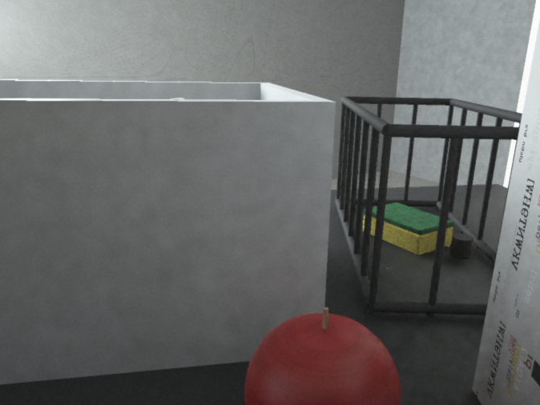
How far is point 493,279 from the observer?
25.0 centimetres

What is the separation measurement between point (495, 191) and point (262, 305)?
1.895 feet

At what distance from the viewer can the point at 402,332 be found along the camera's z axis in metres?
0.335

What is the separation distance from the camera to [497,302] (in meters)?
0.245

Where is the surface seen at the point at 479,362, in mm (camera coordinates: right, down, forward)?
(126, 96, 265)

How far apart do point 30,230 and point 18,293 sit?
1.57 inches

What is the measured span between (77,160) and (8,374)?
143 mm

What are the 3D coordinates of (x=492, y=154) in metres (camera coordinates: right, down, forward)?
(0.231, -0.050, 0.465)

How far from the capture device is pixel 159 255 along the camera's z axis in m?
0.271

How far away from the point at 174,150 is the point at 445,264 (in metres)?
0.319

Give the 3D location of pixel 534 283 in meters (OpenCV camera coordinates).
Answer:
(0.126, 0.039, 0.211)

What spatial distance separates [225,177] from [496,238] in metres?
0.394

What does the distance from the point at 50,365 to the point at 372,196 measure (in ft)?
0.873

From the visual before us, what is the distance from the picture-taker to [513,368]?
8.94 inches

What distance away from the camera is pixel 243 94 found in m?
0.495

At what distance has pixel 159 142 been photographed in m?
0.252

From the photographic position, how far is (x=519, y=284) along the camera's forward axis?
22.4cm

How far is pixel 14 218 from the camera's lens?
25.3 cm
